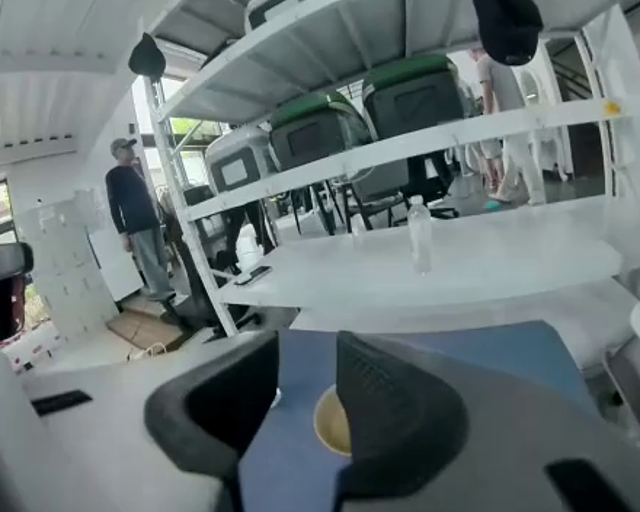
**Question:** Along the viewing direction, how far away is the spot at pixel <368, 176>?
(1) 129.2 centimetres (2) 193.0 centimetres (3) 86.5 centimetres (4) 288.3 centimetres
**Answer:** (1)

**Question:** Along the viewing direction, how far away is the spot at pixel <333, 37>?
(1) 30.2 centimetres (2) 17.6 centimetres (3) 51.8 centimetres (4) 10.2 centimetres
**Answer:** (3)

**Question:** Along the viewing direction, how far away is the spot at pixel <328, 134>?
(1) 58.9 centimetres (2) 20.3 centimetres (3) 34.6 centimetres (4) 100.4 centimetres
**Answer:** (1)

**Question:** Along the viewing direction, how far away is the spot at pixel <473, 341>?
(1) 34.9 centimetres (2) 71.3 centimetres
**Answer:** (1)

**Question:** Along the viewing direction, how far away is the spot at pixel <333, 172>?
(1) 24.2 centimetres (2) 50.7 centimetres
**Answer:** (2)

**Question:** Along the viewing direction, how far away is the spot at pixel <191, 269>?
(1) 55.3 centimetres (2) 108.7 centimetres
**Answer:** (2)

